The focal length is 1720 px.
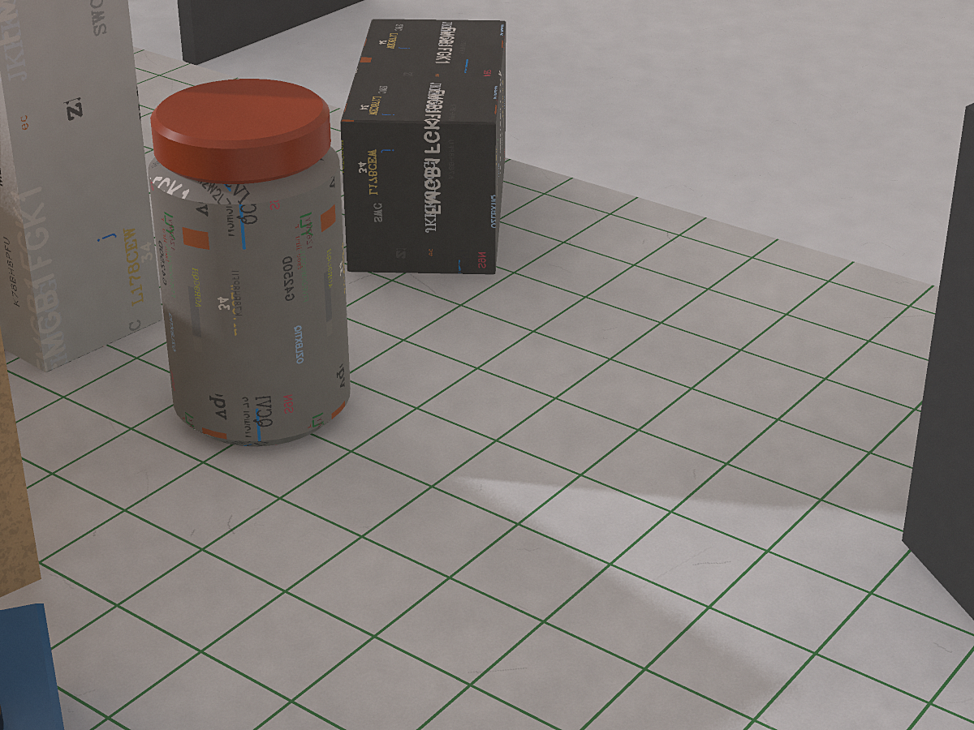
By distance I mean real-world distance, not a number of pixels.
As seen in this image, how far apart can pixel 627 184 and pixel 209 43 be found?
91.9 cm

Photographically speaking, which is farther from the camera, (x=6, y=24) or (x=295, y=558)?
(x=6, y=24)

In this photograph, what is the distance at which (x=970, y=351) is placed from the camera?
491 millimetres

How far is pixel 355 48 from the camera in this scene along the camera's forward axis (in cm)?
323.1

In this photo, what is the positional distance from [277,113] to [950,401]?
0.757ft

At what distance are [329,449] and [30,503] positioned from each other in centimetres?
10.2

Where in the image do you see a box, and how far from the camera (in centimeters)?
(425,148), 68.4 centimeters

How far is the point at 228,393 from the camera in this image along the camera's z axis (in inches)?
22.91

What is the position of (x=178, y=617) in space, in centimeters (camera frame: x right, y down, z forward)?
(-9.3, 7.6, 51.7)

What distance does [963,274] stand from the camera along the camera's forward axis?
0.488 m

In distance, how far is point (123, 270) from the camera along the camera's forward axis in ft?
2.145

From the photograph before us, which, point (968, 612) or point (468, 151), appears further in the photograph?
point (468, 151)

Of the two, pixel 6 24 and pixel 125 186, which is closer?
pixel 6 24

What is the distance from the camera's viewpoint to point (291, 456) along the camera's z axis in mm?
594

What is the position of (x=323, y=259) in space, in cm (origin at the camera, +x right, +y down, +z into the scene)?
(-5.4, -3.5, 57.2)

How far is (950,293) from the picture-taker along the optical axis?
0.496 metres

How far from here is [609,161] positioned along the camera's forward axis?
9.089 ft

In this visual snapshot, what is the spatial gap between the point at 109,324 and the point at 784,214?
2037mm
